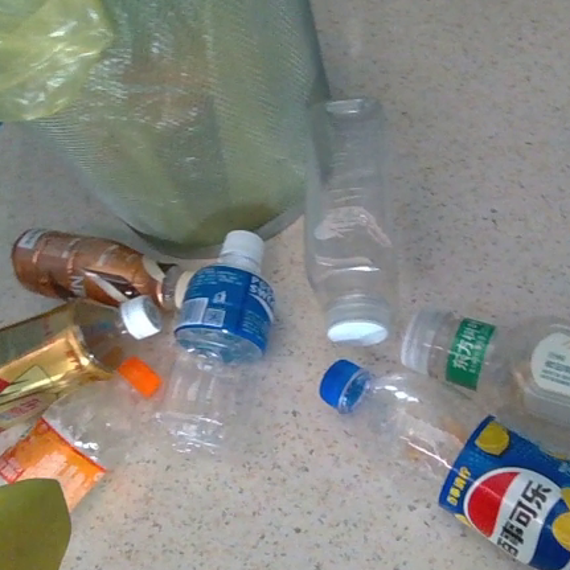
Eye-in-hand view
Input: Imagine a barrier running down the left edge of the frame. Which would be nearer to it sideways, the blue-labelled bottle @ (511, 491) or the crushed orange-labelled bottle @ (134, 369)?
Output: The crushed orange-labelled bottle.
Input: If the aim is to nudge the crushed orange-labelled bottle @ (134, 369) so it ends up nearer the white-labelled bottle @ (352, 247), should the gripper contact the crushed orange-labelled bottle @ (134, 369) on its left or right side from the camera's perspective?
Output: Left.
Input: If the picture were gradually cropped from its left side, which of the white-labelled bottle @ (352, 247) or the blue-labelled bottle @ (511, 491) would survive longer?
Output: The blue-labelled bottle.
